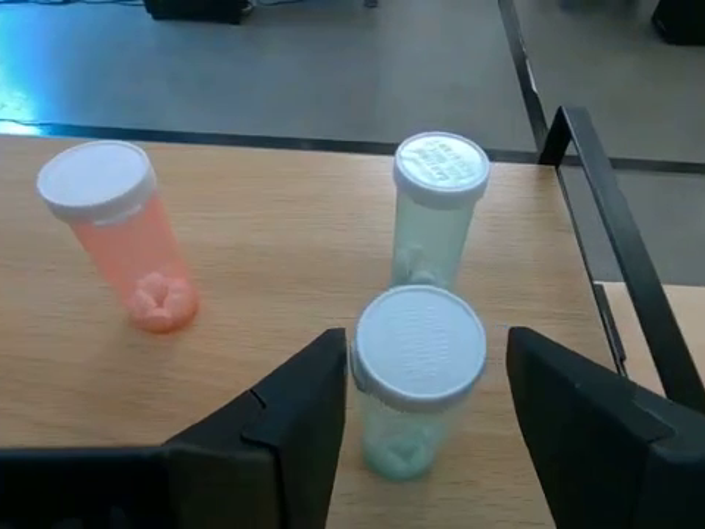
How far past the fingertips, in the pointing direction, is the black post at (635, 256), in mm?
Around 49 mm to go.

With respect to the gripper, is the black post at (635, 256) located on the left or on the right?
Hmm, right.

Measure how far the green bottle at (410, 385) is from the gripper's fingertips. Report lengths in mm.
Close to 23 mm.

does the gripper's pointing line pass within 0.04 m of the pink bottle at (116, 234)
No

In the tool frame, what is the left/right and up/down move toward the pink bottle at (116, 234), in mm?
Go 81 mm to the left and 20 mm up.

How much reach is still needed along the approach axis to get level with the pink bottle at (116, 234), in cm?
Something like 2.1 cm.

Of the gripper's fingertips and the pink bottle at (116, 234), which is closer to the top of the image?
The pink bottle at (116, 234) is nearer the top of the image than the gripper's fingertips.

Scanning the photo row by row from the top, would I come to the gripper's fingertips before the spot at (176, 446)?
Yes.

